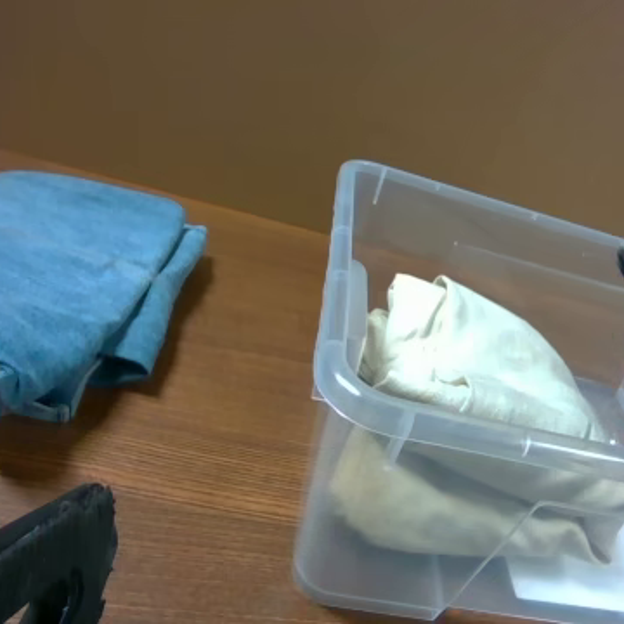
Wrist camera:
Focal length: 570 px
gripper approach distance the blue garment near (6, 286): 21cm
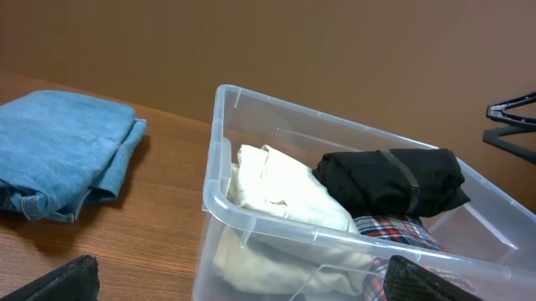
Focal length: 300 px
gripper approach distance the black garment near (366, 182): 24cm
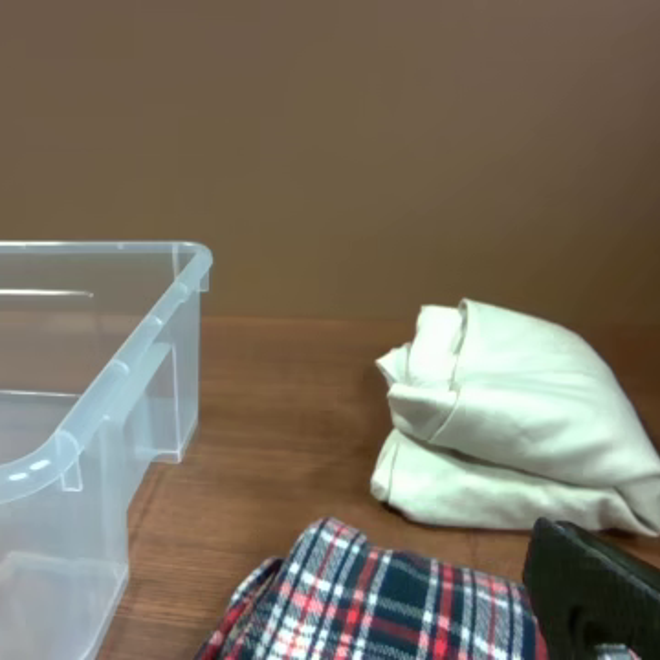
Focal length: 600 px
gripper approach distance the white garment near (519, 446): 20cm
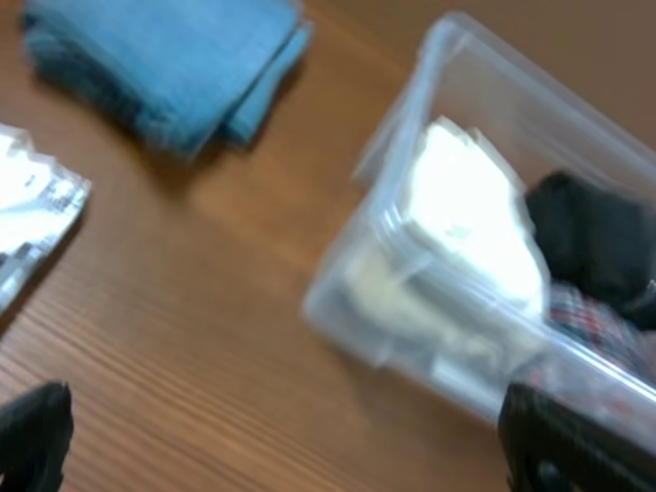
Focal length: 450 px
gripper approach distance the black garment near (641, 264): 25cm
